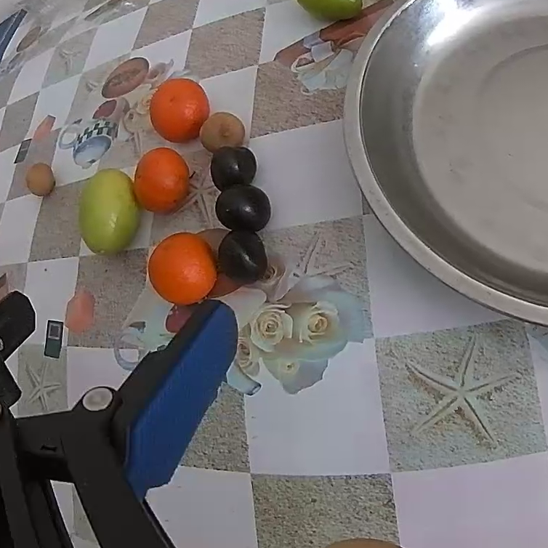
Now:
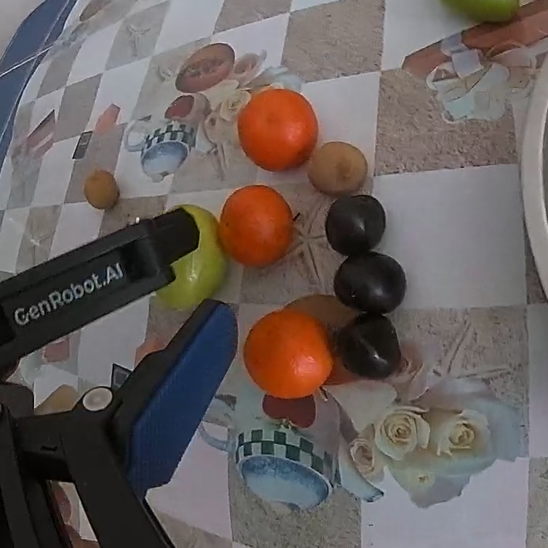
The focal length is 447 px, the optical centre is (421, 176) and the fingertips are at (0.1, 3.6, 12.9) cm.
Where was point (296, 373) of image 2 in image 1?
[186, 276]
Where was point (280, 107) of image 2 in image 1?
[180, 90]
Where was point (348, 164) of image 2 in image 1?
[228, 126]
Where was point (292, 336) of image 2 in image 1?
[183, 247]
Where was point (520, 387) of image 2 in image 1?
[360, 278]
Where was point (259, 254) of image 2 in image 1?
[162, 198]
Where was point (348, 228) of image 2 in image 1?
[226, 169]
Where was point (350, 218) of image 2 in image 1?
[228, 162]
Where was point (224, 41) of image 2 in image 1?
[141, 56]
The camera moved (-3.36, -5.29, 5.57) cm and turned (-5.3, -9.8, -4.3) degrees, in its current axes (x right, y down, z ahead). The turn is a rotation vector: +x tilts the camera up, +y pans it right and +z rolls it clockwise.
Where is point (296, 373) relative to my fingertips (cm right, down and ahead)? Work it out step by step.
In image 1: (186, 276)
Lens distortion: noticeable, but triangulation still works here
Without the rotation = (186, 276) rotated by (5.3, 9.8, 4.3) degrees = (274, 214)
Shift in y = 214 - 373 = -159 px
Pixels from centre = 214 - 176 = 38 px
Depth = (focal length * move down - pixels from centre * move ahead) / shift = (447 * (-5.29) - 38 * 5.57) / (-159) = (-2364.63 - 211.66) / (-159) = -2576.29 / (-159) = 16.2 cm
Right of the camera: about -5.0 cm
Down from the camera: about 7.9 cm
Offset = (right, down, depth) - fingertips = (-5.0, 7.9, 16.2) - (0.1, 3.6, 12.9) = (-5.1, 4.3, 3.3) cm
Between the fingers? no
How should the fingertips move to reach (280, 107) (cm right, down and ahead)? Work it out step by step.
In image 1: (180, 90)
Lens distortion: too large to triangulate
Depth by eye: about 20.1 cm
Right of the camera: about -6.6 cm
Down from the camera: about -3.3 cm
Offset = (right, down, depth) - fingertips = (-6.6, -3.3, 20.1) - (0.1, 3.6, 12.9) = (-6.7, -6.9, 7.2) cm
Between the fingers? no
